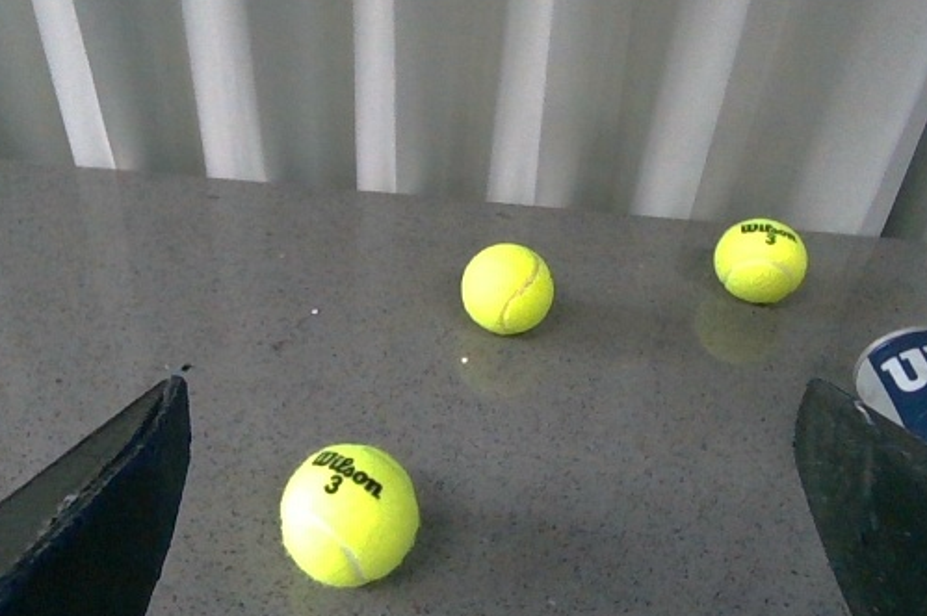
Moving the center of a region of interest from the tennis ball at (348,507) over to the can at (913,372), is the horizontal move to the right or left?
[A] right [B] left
A
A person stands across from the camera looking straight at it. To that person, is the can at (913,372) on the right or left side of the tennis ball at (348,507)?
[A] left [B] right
A
